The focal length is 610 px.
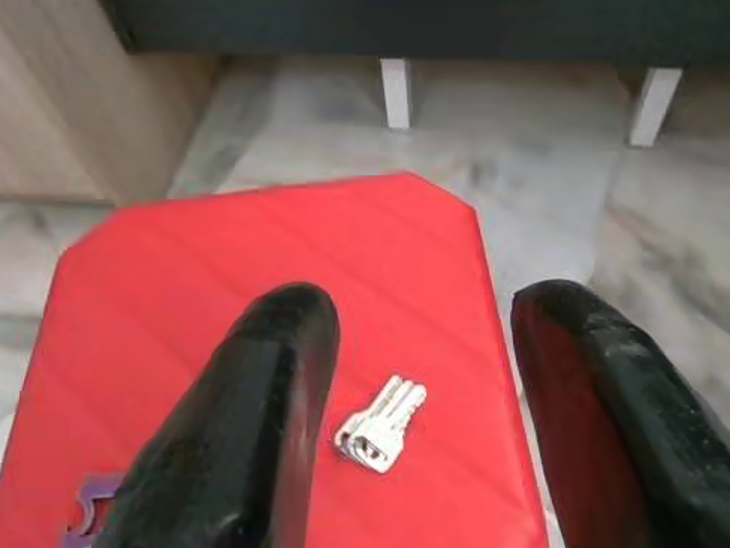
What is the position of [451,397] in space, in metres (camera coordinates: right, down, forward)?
(0.043, 0.062, 0.298)

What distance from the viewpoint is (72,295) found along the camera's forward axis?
1.194 feet

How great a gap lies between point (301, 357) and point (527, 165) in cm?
94.4

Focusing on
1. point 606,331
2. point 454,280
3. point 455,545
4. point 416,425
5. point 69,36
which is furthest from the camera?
point 69,36

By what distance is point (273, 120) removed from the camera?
3.546ft

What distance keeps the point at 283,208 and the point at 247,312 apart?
12.29 inches

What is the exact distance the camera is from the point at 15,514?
28.9 cm

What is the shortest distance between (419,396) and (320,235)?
122 millimetres

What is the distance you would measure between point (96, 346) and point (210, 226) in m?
0.10

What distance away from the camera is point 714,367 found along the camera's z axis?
2.437 ft

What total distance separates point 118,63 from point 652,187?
2.657 feet

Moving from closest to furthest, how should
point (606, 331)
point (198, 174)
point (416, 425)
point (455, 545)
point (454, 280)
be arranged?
point (606, 331) → point (455, 545) → point (416, 425) → point (454, 280) → point (198, 174)

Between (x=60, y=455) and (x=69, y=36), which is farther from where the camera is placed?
(x=69, y=36)

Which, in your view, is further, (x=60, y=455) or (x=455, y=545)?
(x=60, y=455)

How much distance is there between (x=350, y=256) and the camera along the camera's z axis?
35.8 cm

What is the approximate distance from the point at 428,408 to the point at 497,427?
0.114ft

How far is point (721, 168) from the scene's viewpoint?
0.91 meters

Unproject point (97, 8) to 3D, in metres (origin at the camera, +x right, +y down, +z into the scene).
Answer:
(-0.351, -0.350, 0.804)

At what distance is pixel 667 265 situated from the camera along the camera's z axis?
2.722ft

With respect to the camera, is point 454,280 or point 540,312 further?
point 454,280

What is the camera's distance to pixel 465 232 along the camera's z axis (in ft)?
1.17

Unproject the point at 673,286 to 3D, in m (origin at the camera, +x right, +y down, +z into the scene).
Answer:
(0.432, 0.018, 0.810)

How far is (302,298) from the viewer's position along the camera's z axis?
85mm
